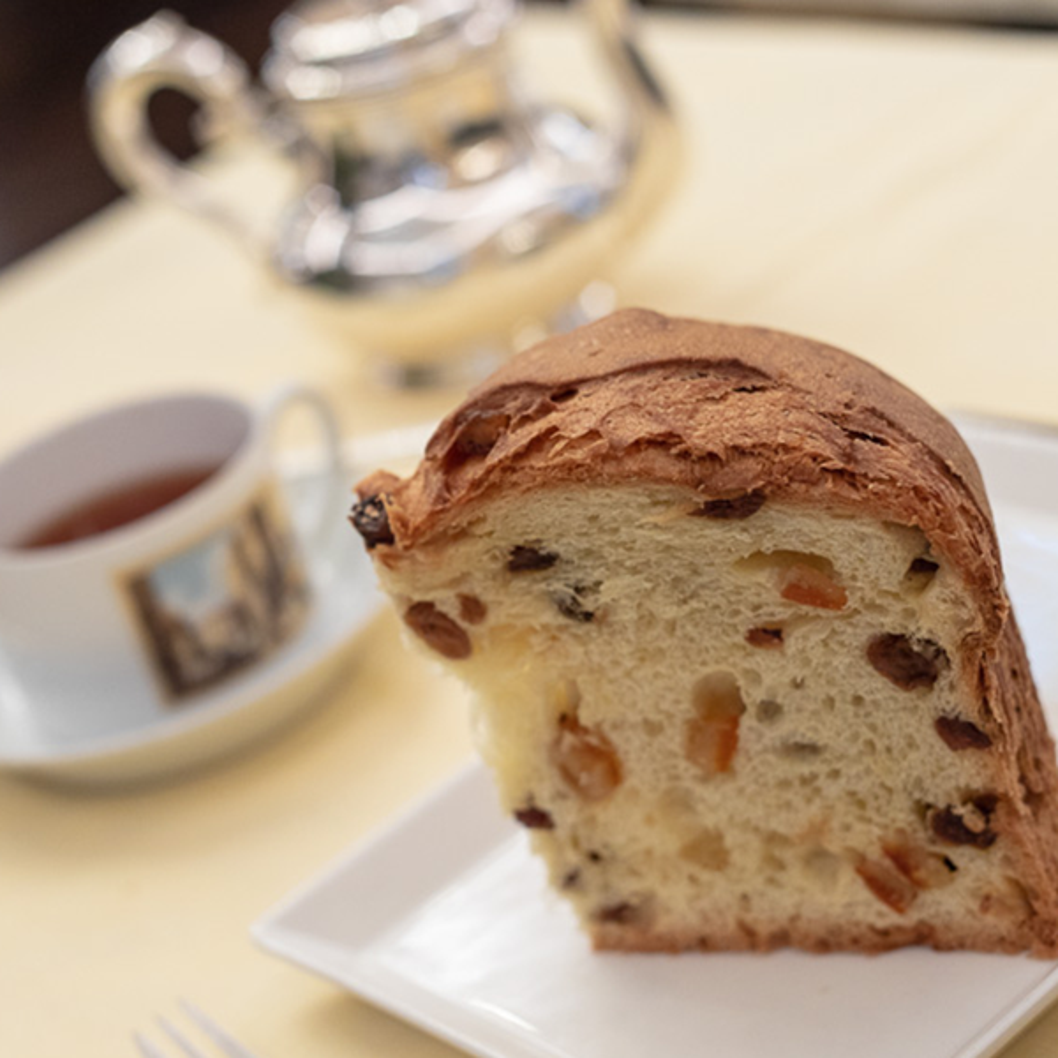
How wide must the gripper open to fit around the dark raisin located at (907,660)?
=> 0.4 inches or so.
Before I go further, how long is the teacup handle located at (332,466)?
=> 1.7 inches, roughly.
